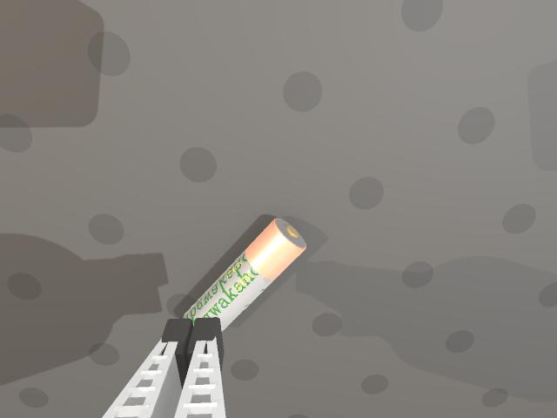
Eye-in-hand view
gripper-frame vertical shift to pixel (544, 135)	2.0 inches up
Own-frame vertical TCP shift toward pixel (392, 13)	Up
fingertips → the battery	1.6 inches
